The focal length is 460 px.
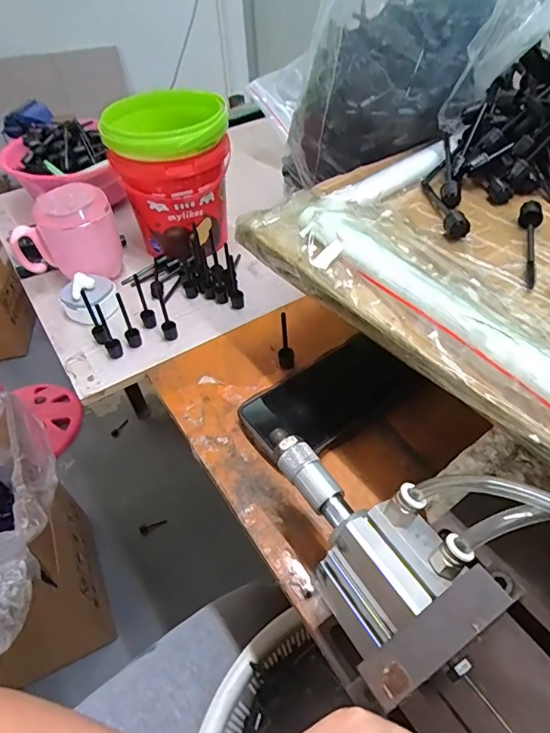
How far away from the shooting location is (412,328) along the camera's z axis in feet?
0.889

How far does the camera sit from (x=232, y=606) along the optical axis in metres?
0.520

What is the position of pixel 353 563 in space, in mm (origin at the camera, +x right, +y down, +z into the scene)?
(40, 100, 231)

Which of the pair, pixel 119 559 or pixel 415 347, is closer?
pixel 415 347

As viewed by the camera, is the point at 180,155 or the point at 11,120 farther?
the point at 11,120

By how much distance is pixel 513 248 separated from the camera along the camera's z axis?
320 mm

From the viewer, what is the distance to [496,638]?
9.41 inches

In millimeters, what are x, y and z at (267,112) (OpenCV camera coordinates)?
(-12, -386, 709)

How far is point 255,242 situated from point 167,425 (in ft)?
3.366

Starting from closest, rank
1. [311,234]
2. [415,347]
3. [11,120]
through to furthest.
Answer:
[415,347], [311,234], [11,120]

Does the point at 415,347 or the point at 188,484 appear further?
the point at 188,484

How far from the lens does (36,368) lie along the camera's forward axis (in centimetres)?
156.1

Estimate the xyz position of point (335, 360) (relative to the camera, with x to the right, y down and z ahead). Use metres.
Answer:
(0.056, -0.006, 0.429)

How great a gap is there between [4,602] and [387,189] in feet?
2.068

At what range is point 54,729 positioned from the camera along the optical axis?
0.222 metres

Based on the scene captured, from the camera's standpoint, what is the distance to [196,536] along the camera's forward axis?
1.060 m

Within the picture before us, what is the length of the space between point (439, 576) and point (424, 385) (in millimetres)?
178

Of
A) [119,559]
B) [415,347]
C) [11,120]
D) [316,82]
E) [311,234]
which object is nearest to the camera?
[415,347]

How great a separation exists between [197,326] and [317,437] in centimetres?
20.4

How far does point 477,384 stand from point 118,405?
4.043ft

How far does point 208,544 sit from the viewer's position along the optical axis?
1.042 metres

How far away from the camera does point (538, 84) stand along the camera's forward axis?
37.5 centimetres

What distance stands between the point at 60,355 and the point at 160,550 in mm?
727
